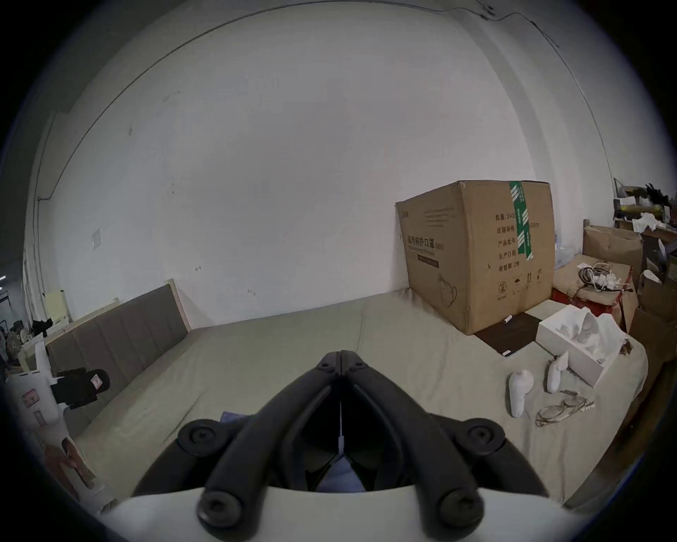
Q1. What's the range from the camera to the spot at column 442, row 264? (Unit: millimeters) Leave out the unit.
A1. 688

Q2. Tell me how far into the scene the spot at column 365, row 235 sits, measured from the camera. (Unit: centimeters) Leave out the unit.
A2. 108.8

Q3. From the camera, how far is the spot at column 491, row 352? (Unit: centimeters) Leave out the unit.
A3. 44.3

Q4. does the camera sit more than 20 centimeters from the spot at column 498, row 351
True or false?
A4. True

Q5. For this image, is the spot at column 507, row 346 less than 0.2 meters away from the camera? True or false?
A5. False

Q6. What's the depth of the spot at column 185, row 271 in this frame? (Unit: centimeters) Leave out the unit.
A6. 106.6

